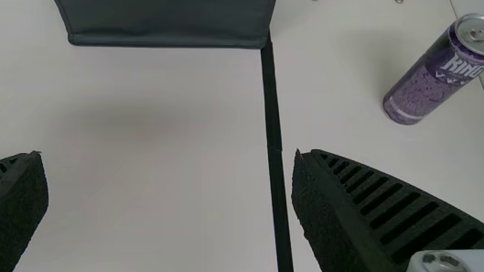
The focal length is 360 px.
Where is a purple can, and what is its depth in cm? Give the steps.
Pixel: (456, 59)
Endpoints: (425, 54), (459, 88)
Span in the image = sqrt((459 - 425)^2 + (88 - 54)^2) = 48 px
True span: about 5.3 cm
Distance from the camera = focal length * true span / span in the image = 360 * 5.3 / 48 = 39.8 cm
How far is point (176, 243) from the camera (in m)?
0.420
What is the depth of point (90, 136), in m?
0.477
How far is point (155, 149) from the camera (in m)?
0.470
